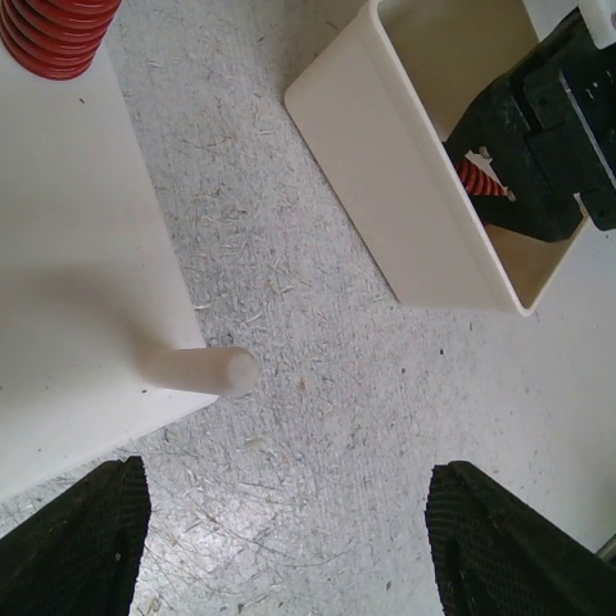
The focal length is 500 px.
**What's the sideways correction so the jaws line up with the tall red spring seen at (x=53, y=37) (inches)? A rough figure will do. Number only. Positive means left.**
3

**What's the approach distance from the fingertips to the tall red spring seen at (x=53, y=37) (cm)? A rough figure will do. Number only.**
9

